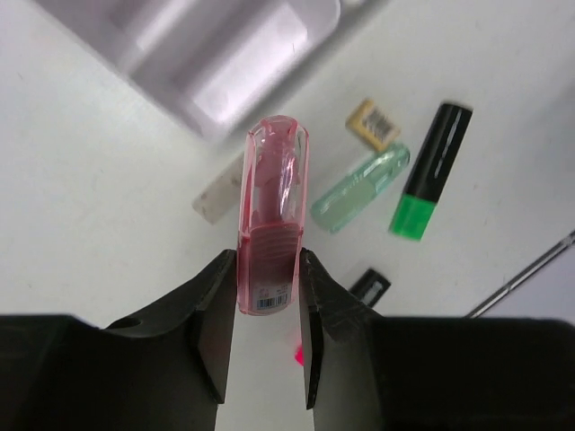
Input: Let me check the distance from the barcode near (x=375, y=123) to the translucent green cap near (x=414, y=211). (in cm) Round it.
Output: 7 cm.
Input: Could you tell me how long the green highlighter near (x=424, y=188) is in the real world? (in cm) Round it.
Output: 10 cm.
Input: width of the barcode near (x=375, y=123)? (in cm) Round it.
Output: 2 cm.
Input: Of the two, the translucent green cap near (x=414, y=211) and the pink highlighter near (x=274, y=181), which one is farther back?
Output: The translucent green cap.
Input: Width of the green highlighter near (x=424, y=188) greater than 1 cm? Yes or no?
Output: Yes.
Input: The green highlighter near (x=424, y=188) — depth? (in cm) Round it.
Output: 26 cm.
